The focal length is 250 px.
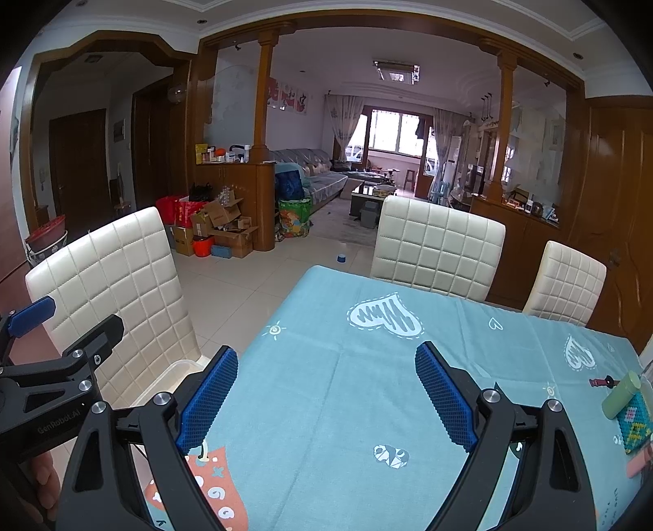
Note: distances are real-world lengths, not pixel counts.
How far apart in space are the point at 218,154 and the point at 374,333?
2479mm

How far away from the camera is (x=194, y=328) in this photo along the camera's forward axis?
1436 mm

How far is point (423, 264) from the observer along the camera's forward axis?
72.5cm

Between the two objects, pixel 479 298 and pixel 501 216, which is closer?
pixel 479 298

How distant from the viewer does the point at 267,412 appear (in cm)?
30.7

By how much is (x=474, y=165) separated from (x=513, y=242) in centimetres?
275.2

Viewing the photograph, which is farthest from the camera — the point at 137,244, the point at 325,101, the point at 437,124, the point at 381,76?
the point at 325,101

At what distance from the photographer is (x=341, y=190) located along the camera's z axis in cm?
475.8

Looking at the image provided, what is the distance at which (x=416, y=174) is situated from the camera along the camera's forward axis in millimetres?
5352

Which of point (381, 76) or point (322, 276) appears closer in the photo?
point (322, 276)

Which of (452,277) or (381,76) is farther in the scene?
(381,76)

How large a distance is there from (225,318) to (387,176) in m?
4.866

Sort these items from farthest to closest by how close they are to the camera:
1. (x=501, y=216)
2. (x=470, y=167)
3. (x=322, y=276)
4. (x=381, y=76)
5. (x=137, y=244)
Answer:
(x=470, y=167)
(x=381, y=76)
(x=501, y=216)
(x=322, y=276)
(x=137, y=244)

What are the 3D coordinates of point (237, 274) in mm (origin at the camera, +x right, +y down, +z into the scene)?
(-760, 70, 2053)

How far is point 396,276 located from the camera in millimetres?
757

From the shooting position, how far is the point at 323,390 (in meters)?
0.353

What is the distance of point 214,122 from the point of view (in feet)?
7.106

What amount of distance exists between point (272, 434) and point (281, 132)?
172.11 inches

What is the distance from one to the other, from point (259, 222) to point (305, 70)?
3.407 meters

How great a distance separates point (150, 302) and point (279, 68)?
13.708 feet

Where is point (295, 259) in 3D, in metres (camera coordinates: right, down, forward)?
(-0.292, -0.053, 2.355)

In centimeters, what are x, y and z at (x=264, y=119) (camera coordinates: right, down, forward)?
(-56.2, -133.6, 197.0)

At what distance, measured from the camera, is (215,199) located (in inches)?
87.78
